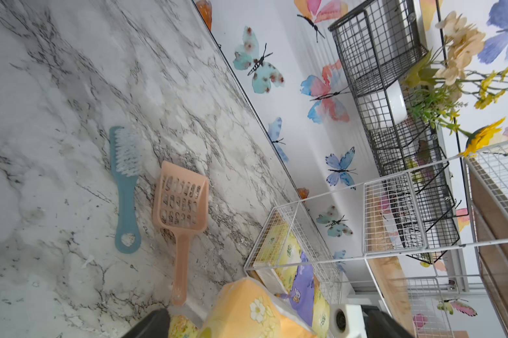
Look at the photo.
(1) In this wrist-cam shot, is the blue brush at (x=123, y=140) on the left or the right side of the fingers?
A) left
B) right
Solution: A
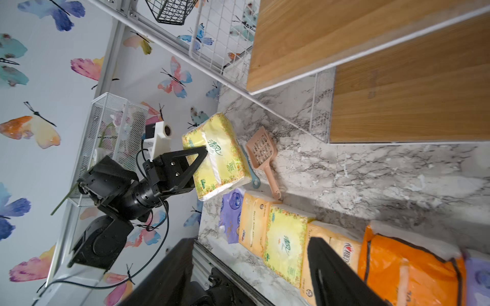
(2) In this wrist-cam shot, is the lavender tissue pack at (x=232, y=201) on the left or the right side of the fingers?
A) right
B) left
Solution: B
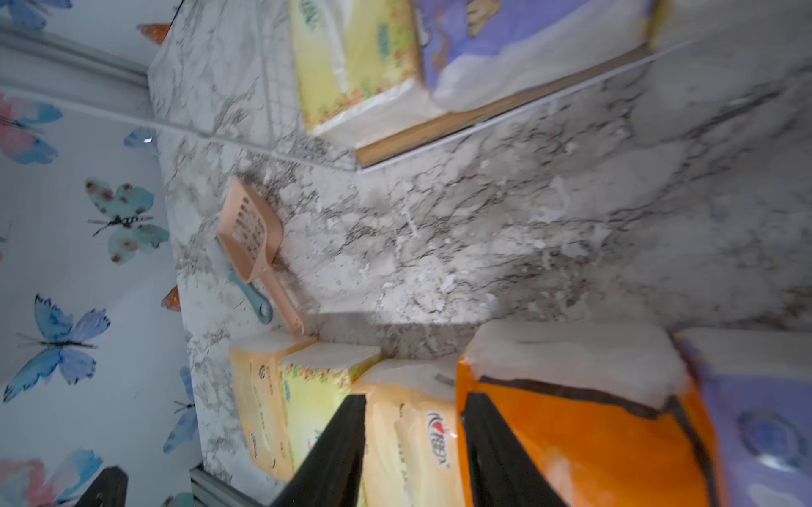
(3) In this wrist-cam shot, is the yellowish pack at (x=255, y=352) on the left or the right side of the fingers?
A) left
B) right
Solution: A
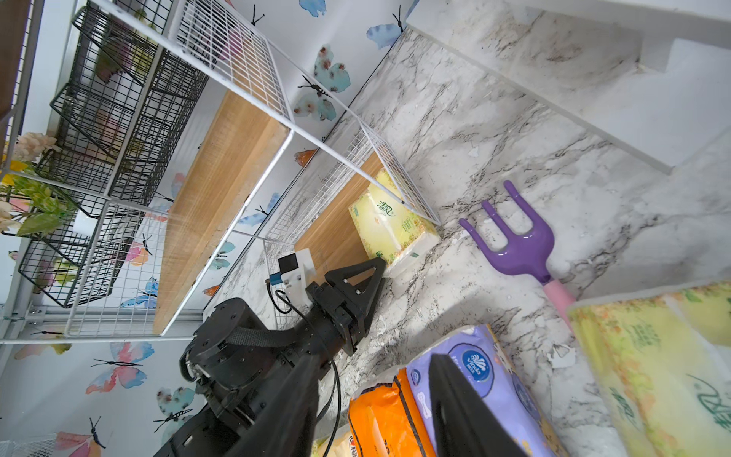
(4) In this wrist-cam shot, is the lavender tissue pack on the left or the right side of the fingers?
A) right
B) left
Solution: A
